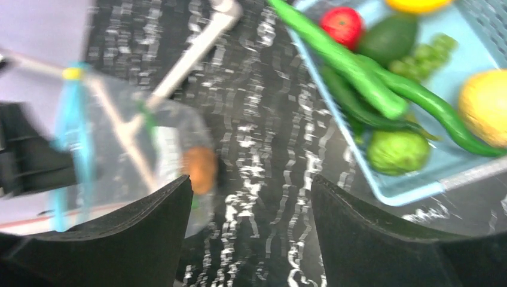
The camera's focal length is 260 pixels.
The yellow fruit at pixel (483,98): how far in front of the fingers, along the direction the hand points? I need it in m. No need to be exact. 0.14
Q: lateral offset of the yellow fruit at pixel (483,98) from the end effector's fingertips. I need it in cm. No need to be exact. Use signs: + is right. 26
